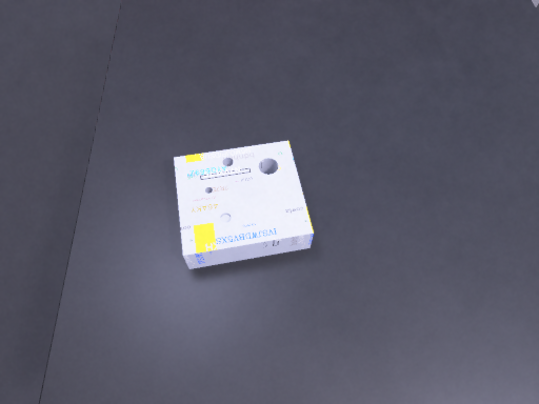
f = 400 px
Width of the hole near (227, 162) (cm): 1.1
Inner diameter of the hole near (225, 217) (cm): 1.0
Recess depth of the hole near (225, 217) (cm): 0.4
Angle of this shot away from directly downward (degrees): 29
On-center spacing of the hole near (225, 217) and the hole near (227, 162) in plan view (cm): 6.4
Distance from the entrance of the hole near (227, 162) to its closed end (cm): 1.1
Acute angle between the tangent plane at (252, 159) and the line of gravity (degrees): 90
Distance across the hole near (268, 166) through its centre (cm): 2.0
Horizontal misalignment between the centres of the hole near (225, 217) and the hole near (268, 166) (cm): 7.2
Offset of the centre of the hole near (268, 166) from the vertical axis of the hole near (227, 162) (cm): 4.2
